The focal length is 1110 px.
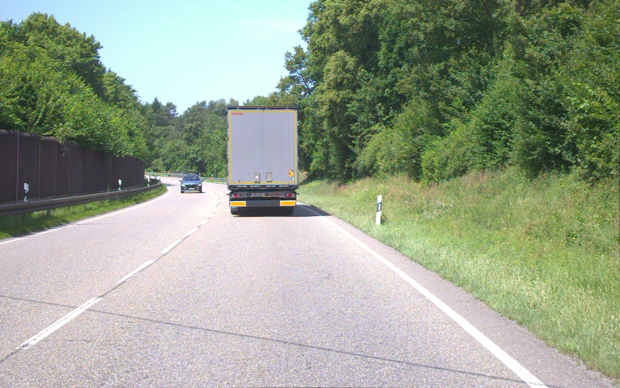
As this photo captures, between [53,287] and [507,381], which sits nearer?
[507,381]

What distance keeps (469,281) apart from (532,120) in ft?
57.0

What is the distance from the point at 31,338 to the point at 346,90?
2544 inches

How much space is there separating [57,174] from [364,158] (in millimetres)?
36890

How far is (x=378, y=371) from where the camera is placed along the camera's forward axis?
8631mm

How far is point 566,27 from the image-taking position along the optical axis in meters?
31.4

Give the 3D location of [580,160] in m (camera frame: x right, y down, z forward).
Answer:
(7.02, -0.76, 28.53)

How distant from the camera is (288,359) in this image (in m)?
9.16

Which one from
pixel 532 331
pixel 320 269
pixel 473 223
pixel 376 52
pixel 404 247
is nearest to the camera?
pixel 532 331

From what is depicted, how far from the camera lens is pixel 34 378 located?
326 inches

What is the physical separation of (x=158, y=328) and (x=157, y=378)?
2629 mm

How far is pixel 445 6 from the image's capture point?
163ft

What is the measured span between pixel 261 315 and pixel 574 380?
4538 millimetres

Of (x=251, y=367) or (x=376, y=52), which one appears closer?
(x=251, y=367)

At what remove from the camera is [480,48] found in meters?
49.0

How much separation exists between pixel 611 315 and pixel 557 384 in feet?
9.57

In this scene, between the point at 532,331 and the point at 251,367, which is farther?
the point at 532,331

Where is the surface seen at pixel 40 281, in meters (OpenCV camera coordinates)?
(-3.87, 1.31, 15.98)

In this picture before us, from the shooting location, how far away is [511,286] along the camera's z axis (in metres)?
13.6

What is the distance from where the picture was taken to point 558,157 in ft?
106

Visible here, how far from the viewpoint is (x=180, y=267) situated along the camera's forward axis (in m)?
18.2

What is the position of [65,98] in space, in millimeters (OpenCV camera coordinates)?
(-11152, -4191, 50798)

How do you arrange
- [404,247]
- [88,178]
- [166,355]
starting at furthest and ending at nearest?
[88,178] > [404,247] > [166,355]
